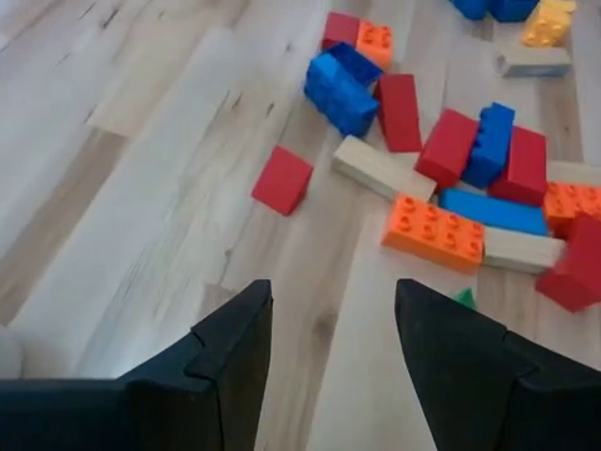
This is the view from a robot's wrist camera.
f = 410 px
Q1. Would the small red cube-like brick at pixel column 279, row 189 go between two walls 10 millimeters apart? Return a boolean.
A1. False

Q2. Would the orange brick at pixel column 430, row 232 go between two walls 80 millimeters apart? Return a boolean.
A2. True

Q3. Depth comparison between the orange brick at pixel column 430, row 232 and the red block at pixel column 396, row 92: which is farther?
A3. That would be the red block.

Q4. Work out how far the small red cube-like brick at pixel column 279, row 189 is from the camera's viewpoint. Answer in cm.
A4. Depth: 28.1 centimeters.

